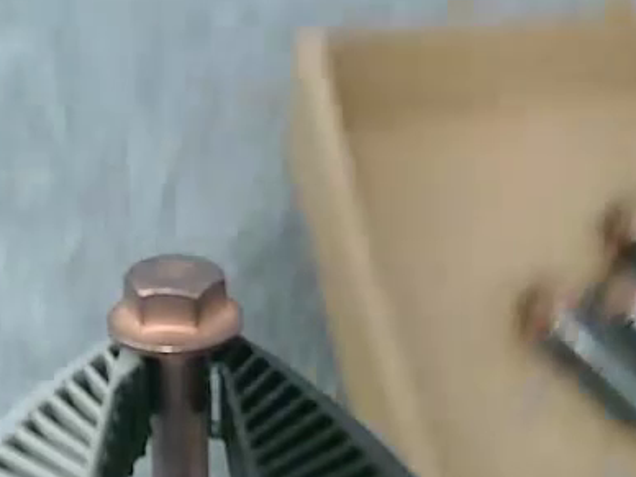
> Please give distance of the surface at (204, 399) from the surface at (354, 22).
16.3 cm
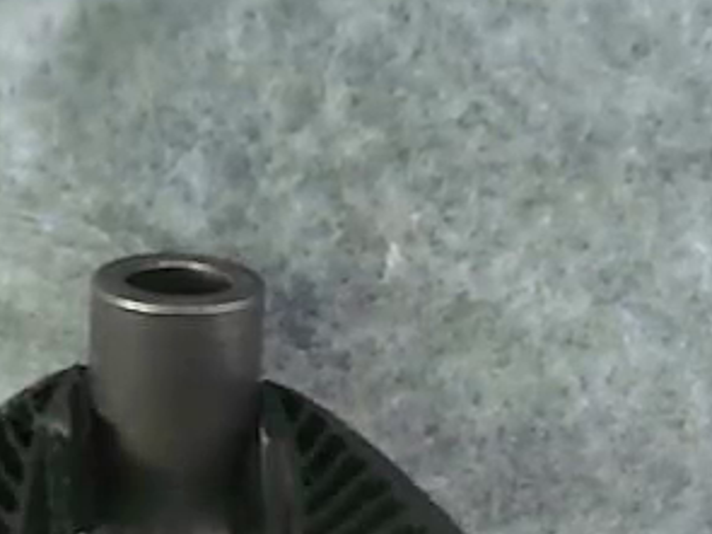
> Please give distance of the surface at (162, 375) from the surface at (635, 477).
6.6 cm
